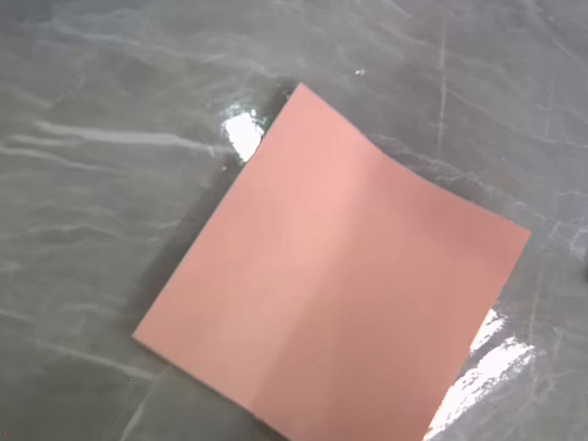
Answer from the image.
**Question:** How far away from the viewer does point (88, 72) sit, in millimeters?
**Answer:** 144 millimeters

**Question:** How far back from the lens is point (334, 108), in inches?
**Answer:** 6.2 inches

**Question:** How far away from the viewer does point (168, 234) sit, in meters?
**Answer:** 0.145 meters

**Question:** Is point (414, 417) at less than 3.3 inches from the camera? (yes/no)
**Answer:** no

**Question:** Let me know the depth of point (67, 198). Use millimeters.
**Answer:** 140 millimeters

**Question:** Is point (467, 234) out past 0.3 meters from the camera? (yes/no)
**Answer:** no

